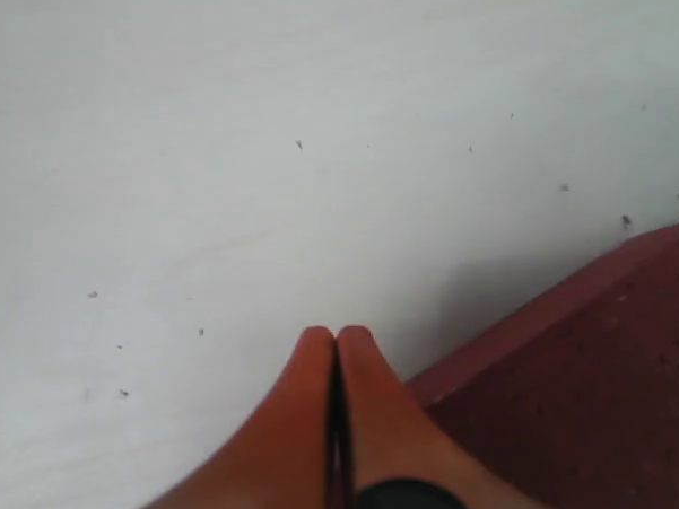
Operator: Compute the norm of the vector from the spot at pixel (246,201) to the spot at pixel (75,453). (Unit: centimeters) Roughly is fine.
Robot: 10 cm
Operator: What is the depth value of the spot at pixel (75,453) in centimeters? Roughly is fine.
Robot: 18 cm
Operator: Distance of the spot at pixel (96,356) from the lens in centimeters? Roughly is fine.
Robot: 18 cm
